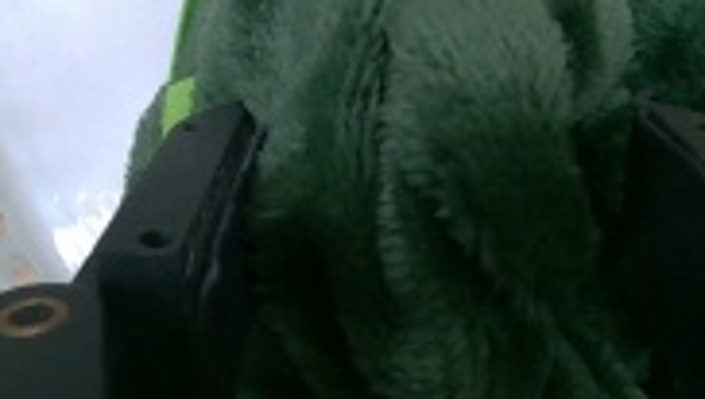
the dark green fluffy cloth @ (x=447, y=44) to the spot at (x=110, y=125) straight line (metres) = 0.12
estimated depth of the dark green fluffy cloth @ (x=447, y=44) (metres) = 0.09
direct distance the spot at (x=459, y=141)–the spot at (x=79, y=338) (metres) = 0.04
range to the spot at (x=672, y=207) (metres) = 0.09
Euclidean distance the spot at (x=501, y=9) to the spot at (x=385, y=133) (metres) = 0.02
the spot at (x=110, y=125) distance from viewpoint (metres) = 0.19
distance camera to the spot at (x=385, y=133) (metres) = 0.09
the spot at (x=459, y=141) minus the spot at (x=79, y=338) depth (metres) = 0.02
